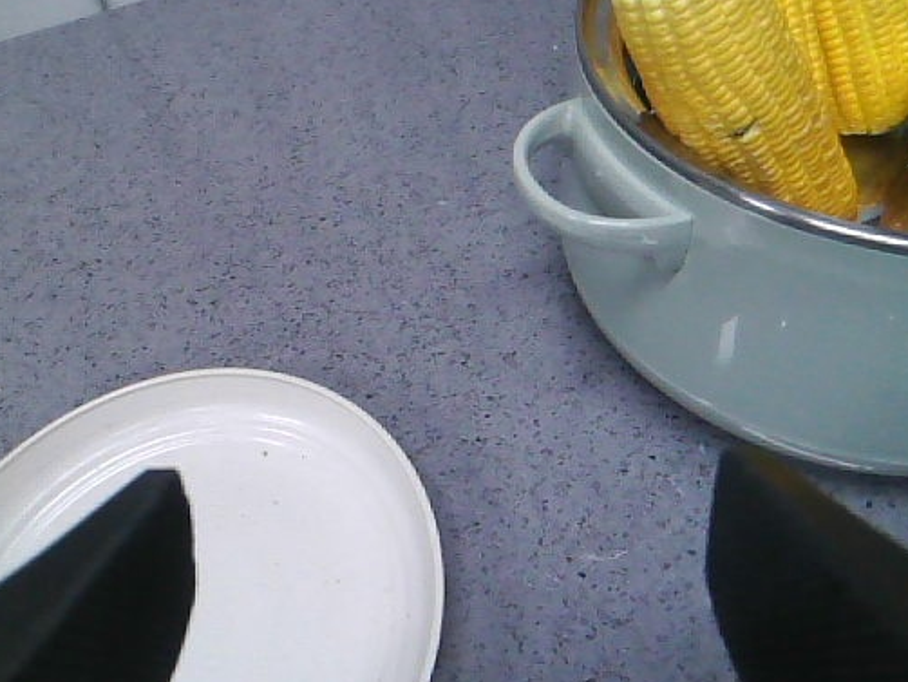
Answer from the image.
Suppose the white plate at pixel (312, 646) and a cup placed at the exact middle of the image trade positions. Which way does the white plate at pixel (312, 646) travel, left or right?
Right.
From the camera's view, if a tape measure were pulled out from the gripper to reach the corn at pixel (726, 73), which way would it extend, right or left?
Right.
